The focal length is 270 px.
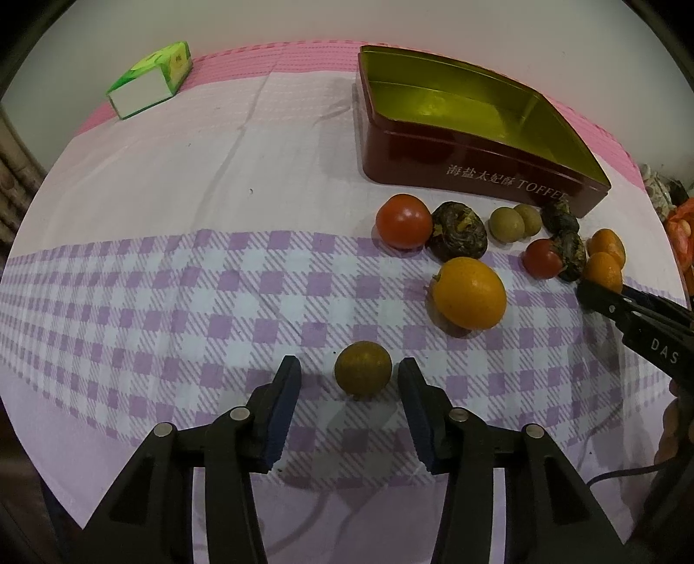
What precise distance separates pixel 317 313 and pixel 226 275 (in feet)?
0.190

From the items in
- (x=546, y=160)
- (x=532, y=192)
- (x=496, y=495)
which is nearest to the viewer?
(x=496, y=495)

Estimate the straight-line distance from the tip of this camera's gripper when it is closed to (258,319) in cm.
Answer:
5.2

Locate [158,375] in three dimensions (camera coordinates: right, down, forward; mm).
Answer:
(-108, 47, 119)

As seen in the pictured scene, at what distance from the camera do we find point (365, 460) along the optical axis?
11.3 centimetres

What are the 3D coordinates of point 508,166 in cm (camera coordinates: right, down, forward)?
(10.9, -8.7, 14.4)

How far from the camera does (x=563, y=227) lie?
0.502 feet

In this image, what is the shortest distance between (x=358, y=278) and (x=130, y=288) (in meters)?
0.153

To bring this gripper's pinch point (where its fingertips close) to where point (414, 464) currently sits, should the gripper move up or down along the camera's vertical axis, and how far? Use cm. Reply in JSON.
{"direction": "down", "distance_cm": 5.2}

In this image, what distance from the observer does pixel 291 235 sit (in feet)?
0.500

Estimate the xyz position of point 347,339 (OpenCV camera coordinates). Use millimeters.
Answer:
(0, 23, 134)

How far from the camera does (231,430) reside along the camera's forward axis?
0.222 ft

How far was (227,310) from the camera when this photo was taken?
0.135m

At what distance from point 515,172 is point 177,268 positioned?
23.6cm

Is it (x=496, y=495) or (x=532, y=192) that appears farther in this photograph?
(x=532, y=192)

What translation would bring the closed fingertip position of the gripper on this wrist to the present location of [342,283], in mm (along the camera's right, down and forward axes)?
(-3, -40, 14)

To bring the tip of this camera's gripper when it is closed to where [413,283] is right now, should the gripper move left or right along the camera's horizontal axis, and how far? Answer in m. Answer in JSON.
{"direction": "right", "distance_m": 0.037}

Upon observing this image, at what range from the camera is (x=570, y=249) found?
0.140 meters

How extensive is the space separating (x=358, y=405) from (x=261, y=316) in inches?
2.67

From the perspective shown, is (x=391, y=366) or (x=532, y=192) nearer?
(x=391, y=366)

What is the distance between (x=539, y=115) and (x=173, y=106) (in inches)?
17.91

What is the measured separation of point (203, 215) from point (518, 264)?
21.9 centimetres

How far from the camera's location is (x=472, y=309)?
117 mm

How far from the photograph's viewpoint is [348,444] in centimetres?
11.5

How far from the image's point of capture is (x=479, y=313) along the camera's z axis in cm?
11.7

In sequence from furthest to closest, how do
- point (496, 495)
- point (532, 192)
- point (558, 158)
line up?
1. point (558, 158)
2. point (532, 192)
3. point (496, 495)

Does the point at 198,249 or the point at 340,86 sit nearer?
the point at 198,249
